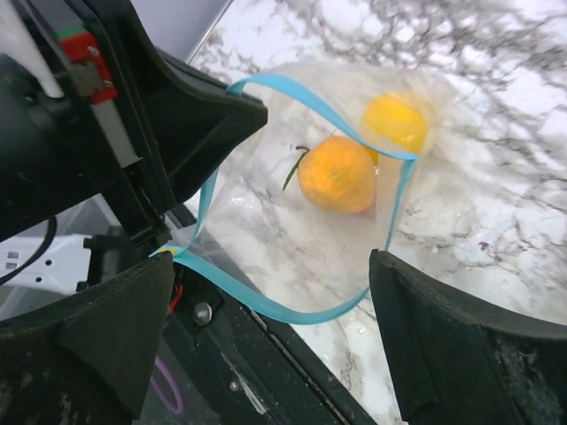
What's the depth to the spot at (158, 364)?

Its depth is about 0.494 metres.

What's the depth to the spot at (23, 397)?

Its depth is about 0.064 metres.

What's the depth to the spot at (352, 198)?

Its depth is about 0.330 metres.

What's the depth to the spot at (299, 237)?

Its depth is about 0.433 metres.

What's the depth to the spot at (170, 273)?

Its depth is about 0.144 metres.

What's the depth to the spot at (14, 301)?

Its depth is about 0.685 metres.

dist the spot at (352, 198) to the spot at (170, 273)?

Somewhere around 0.220 metres.

